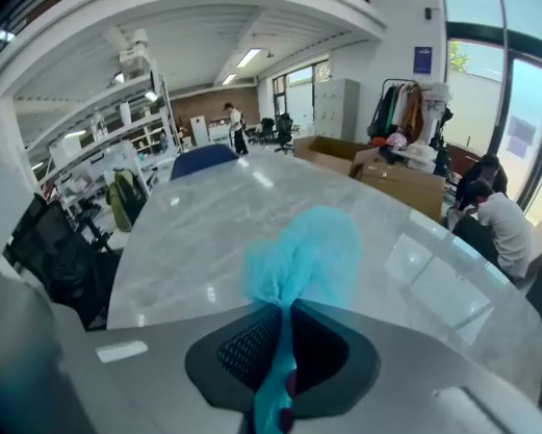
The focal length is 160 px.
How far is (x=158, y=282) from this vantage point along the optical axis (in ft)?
0.769

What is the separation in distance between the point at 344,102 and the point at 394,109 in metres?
1.059

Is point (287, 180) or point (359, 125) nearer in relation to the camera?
point (287, 180)

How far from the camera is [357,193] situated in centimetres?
37.5

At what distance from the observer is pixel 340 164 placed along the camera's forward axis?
4.549 feet

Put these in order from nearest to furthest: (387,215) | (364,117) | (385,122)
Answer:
1. (387,215)
2. (385,122)
3. (364,117)

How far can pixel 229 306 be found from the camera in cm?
19.2

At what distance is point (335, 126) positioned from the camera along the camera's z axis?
2.687 metres

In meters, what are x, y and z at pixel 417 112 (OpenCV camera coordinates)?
(1.894, -1.429, 1.348)

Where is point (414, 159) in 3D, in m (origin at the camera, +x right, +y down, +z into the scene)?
(1.353, -0.570, 1.105)

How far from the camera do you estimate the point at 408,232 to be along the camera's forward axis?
23.8 cm

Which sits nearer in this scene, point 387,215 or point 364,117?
point 387,215

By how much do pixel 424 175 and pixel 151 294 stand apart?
1680 mm

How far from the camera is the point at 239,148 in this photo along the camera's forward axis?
14.898ft

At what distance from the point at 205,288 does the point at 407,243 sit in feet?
1.148

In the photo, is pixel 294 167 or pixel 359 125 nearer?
pixel 294 167

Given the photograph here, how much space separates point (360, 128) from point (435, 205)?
8.032 feet

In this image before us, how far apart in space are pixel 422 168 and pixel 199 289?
186.7 cm

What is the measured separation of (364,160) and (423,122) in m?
1.625

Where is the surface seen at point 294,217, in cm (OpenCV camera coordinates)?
(5.0, 0.0, 32.8)

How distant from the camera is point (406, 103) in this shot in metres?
1.331

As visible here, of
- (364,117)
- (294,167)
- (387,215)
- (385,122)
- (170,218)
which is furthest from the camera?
(364,117)

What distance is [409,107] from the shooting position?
131.9 cm
